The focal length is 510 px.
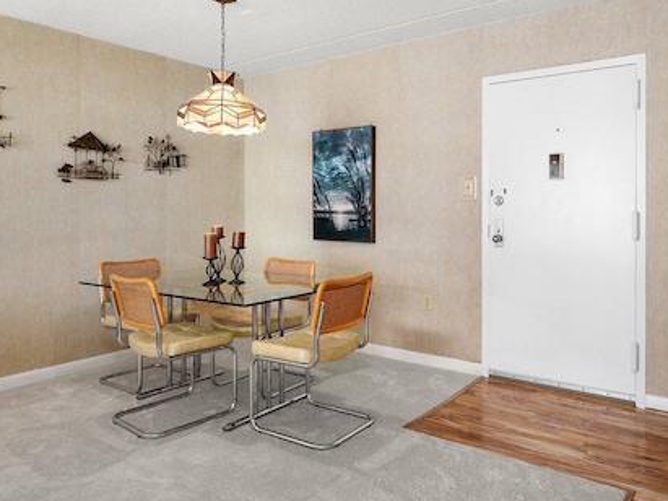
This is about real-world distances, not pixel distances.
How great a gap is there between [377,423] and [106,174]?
3113mm

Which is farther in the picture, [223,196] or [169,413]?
[223,196]

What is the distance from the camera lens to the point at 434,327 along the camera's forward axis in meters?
4.23

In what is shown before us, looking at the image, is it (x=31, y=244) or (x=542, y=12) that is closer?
(x=542, y=12)

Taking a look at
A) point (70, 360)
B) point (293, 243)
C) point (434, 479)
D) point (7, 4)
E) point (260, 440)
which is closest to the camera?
point (434, 479)

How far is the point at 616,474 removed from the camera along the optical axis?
245 cm

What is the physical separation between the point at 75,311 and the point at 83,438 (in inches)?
62.8

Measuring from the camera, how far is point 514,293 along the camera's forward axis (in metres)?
3.73

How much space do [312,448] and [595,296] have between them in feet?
6.83

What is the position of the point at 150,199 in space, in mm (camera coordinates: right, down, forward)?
(-1668, -486, 4889)

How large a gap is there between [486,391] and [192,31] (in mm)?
3598

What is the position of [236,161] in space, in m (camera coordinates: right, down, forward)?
(-1.03, -0.97, 5.59)

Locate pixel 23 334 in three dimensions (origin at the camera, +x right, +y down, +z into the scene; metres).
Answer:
(-2.31, 0.61, 4.16)

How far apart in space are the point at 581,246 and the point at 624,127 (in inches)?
33.2

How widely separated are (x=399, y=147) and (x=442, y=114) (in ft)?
1.61

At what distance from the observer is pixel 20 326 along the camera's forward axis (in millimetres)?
4146

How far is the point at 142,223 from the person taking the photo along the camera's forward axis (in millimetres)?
4832

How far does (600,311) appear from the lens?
334cm

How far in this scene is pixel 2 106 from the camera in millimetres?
3984

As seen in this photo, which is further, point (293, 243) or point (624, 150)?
point (293, 243)

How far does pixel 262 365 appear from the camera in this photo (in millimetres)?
3771

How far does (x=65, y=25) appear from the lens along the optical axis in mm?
4108

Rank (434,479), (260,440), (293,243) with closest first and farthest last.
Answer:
(434,479) → (260,440) → (293,243)
